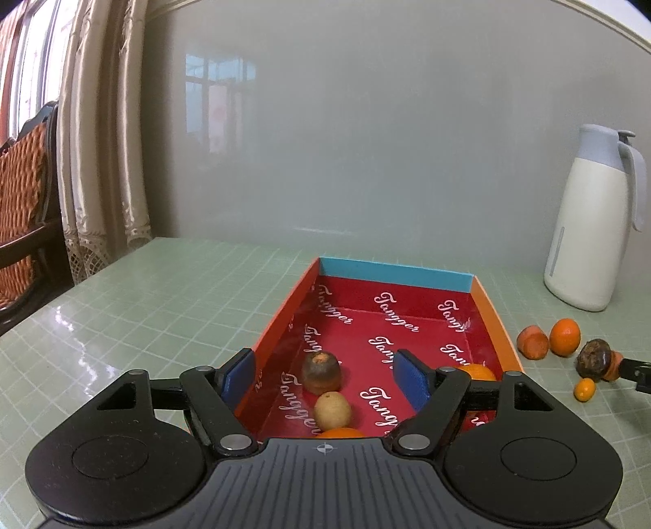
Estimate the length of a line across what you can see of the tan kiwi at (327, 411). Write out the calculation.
Actual span: about 2.3 cm
Edges: (313, 415), (350, 406)
Apparent span = sqrt((350 - 313)^2 + (415 - 406)^2) = 38 px
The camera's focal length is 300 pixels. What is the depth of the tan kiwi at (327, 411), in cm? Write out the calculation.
Depth = focal length * actual span / apparent span = 300 * 2.3 / 38 = 18.2 cm
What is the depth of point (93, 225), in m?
0.471
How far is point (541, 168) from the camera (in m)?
0.377
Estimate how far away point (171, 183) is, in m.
0.560
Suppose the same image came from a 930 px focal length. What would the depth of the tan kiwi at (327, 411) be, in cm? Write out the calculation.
Depth = focal length * actual span / apparent span = 930 * 2.3 / 38 = 56.3 cm
